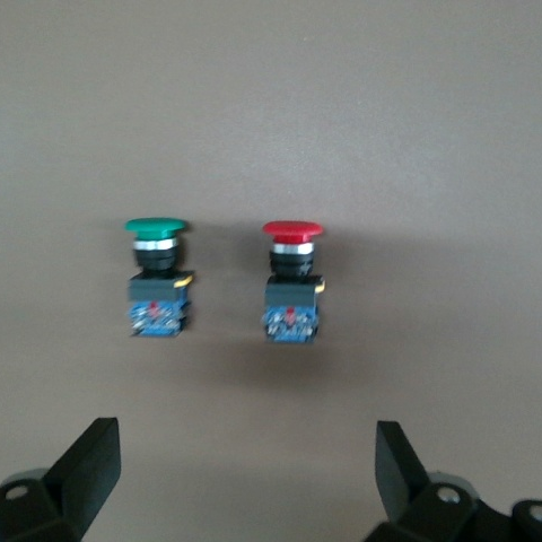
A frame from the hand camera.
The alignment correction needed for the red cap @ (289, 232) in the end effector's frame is 1.7 cm right and 7.2 cm up.
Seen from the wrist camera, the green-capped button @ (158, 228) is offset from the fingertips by 6.6 cm left.
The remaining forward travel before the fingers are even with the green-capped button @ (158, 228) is 12.6 cm.
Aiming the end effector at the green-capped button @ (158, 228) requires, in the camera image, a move up.
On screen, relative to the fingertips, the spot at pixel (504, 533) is lower.
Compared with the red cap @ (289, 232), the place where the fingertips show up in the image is lower.
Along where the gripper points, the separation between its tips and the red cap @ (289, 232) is 11.7 cm.
